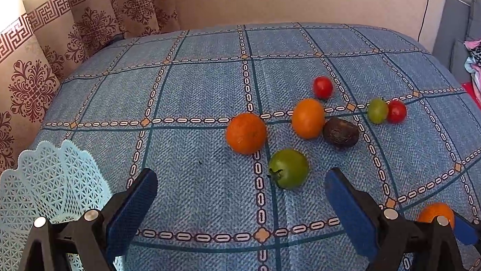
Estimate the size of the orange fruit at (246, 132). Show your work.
Real size ≈ 3.7 cm
Edge pixels: (230, 146), (262, 120)
Size in pixels = √((262 - 230)² + (146 - 120)²) = 41 px
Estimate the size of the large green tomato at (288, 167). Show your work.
Real size ≈ 3.3 cm
Edge pixels: (281, 188), (294, 150)
Size in pixels = √((294 - 281)² + (188 - 150)²) = 40 px
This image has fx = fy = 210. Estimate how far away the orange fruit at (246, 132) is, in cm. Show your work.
Distance = focal length × real size / size in pixels = 210 × 3.7 / 41 = 19.0 cm
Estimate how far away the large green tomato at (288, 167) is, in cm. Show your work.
Distance = focal length × real size / size in pixels = 210 × 3.3 / 40 = 17.3 cm
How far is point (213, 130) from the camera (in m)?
0.226
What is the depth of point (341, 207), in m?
0.087
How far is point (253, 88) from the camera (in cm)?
26.8
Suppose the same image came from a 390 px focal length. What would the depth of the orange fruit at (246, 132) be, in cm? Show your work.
Distance = focal length × real size / size in pixels = 390 × 3.7 / 41 = 35.2 cm
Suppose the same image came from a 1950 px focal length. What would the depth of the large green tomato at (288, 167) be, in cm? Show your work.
Distance = focal length × real size / size in pixels = 1950 × 3.3 / 40 = 160.9 cm
